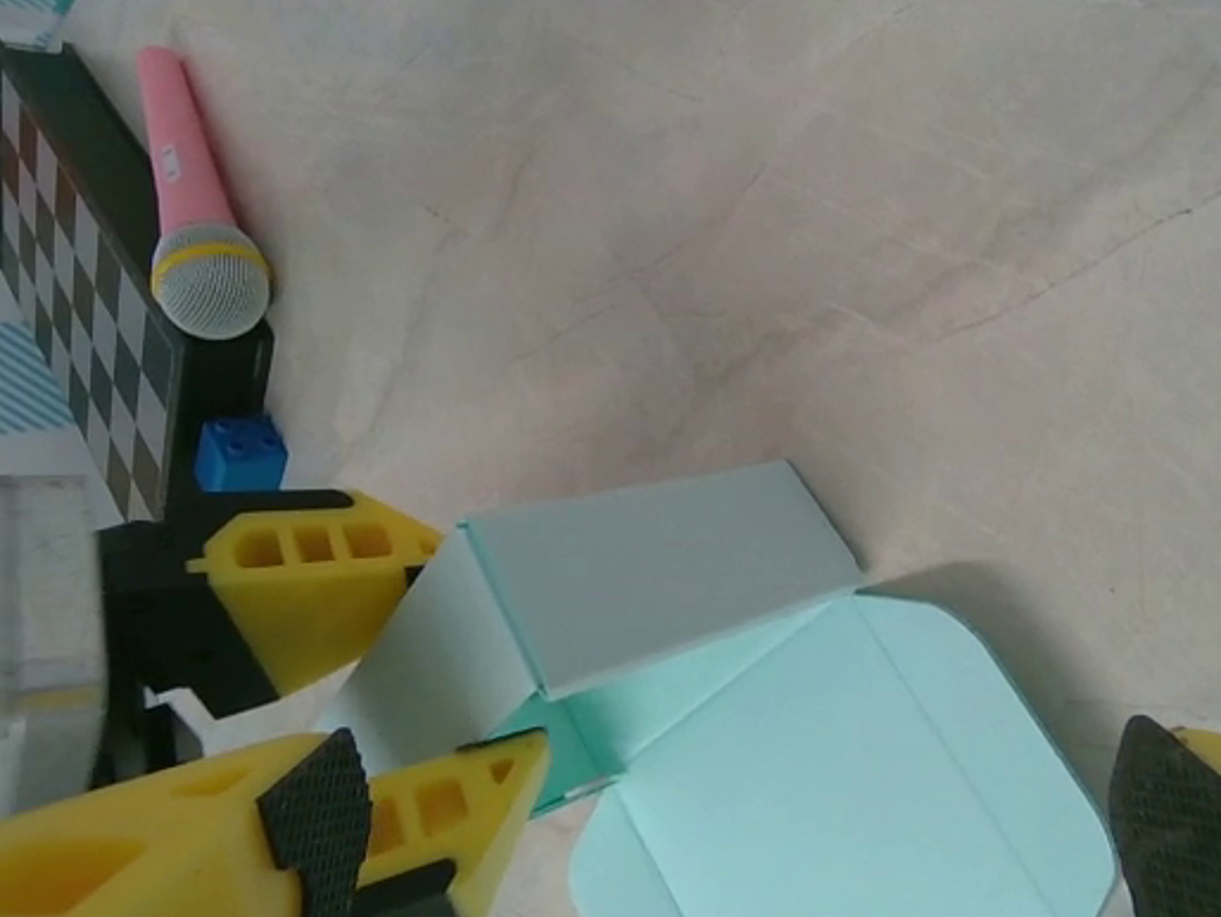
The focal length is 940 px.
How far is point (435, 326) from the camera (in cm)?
37.5
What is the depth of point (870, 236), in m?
0.234
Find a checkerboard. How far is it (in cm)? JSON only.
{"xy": [77, 222], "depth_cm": 55.0}
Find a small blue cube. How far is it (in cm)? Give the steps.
Pixel: (241, 459)
Edges: (198, 453), (286, 453)
Apparent span = 286 − 198 = 88 px
Physical span ≈ 4.4 cm
Distance from the camera = focal length × physical span ÷ apparent span = 940 × 4.4 ÷ 88 = 47.0 cm
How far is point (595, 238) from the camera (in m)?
0.303
